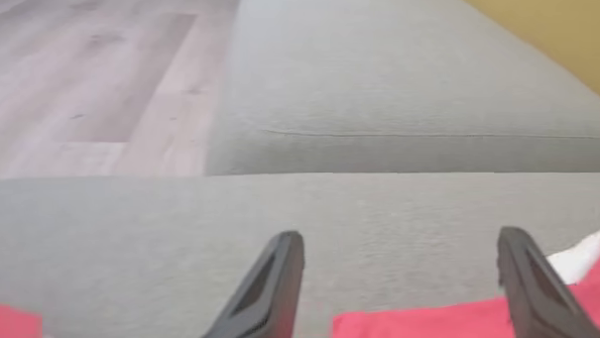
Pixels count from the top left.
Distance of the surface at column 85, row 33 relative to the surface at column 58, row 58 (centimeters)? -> 28.8
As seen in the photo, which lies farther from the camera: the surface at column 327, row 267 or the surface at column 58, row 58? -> surface at column 58, row 58
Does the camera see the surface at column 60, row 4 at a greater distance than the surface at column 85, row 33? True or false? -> True.
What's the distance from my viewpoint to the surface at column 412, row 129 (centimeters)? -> 56.1
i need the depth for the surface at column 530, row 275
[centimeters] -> 8.2
